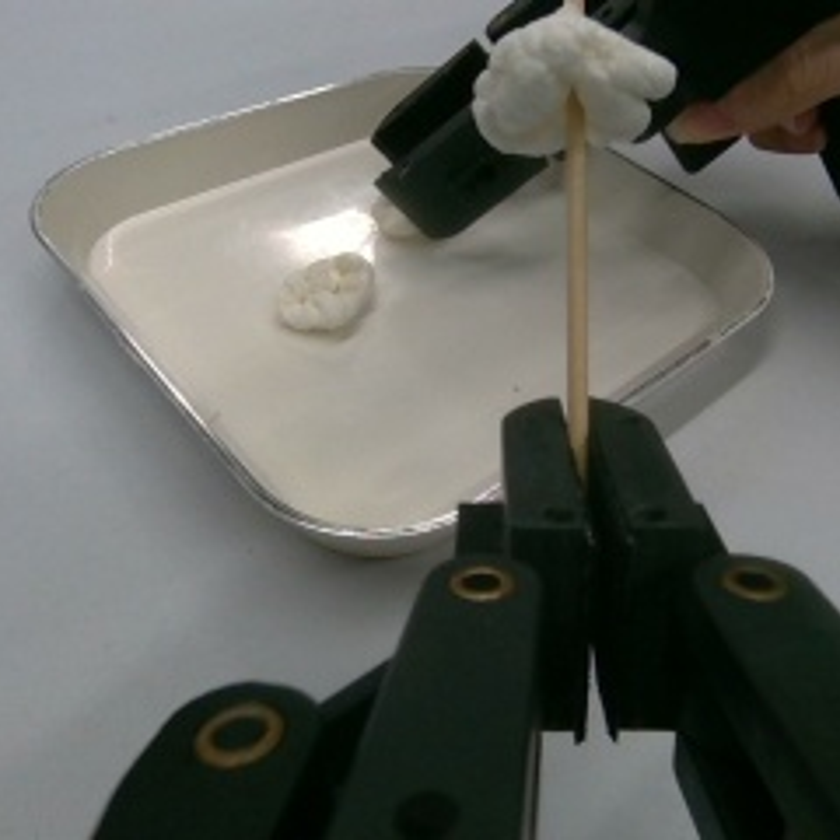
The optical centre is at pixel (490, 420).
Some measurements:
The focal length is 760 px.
**Question:** how far is the white cauliflower floret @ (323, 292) from the camera along each axis (x right, y up, z backward)? give three numbers in mm.
**Answer:** (-41, 32, -188)

